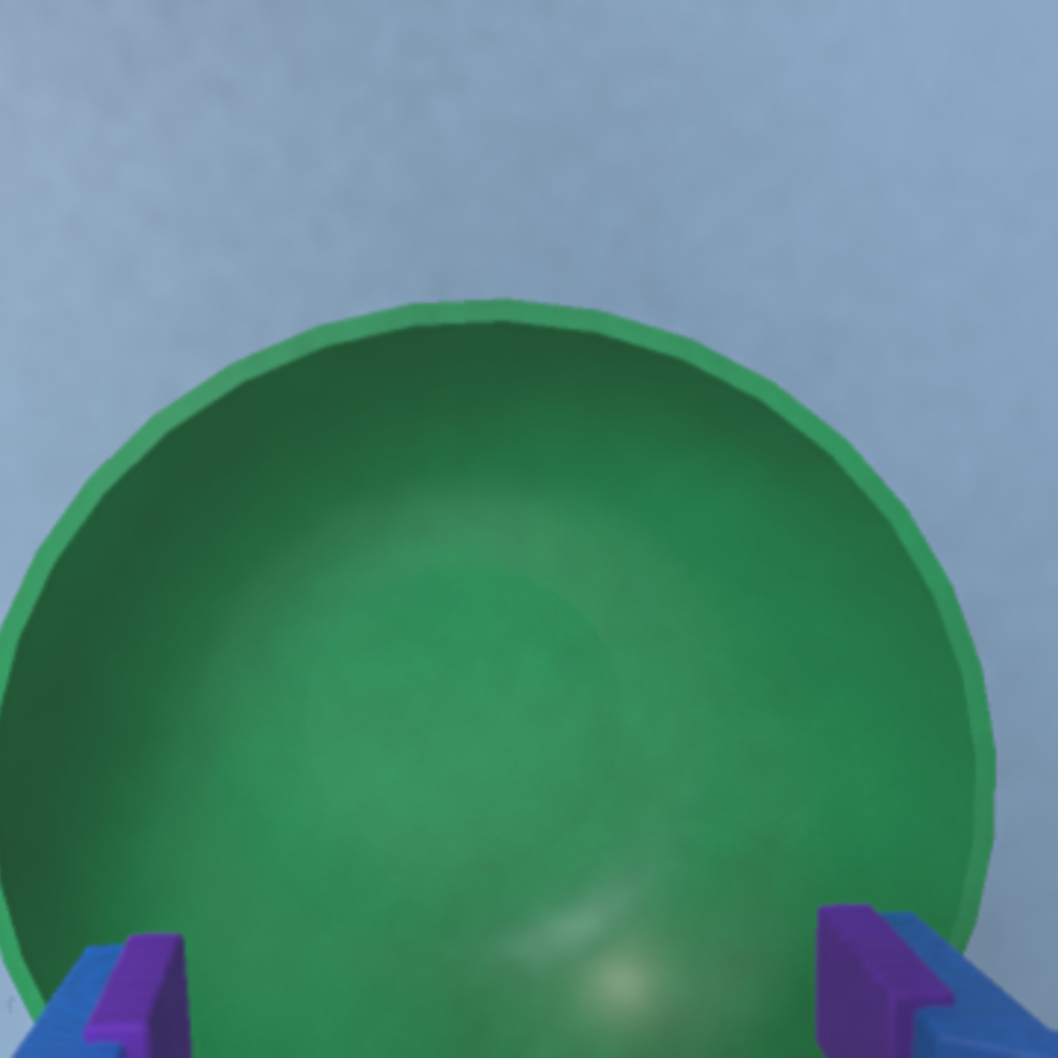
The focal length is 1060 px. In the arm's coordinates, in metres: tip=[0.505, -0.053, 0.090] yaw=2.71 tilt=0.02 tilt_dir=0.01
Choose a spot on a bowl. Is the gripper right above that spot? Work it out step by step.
Bowl: at (483, 700)
Going straight down, the gripper lands at: (465, 752)
Error right in the picture ≈ 0.003 m
Error up in the picture ≈ 0.010 m
Picture right, in the arm's axes = (cos(yaw), sin(yaw)) = (cos(2.71), sin(2.71)) = (-0.908, 0.418)
Picture up, in the arm's axes = (-sin(yaw), cos(yaw)) = (-0.418, -0.908)
Move = error right × picture right + error up × picture up = 0.003 × (-0.908, 0.418) + 0.010 × (-0.418, -0.908) = (-0.007, -0.008) m
Goal = tip + move = (0.505, -0.053) + (-0.007, -0.008) = (0.498, -0.061) m
Length of the move = √((-0.007)² + (-0.008)²) = 0.011 m
Lined up (within 0.02 m)? 0.011 < 0.02, so yes
